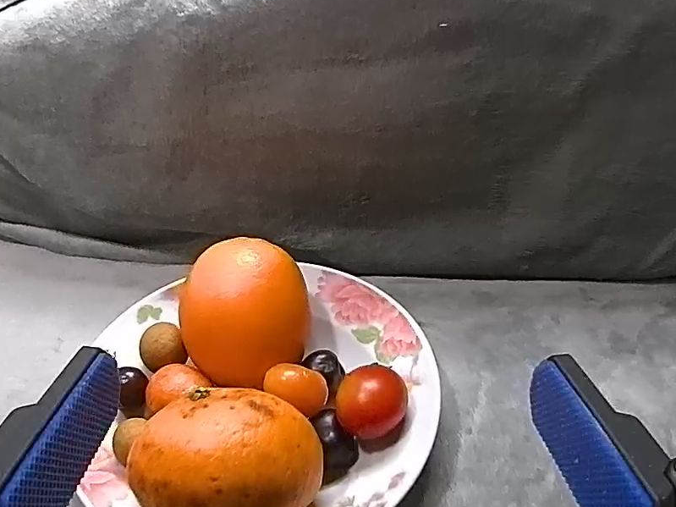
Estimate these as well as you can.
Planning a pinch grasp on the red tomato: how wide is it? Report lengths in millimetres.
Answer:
approx. 33 mm
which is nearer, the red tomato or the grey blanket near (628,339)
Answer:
the red tomato
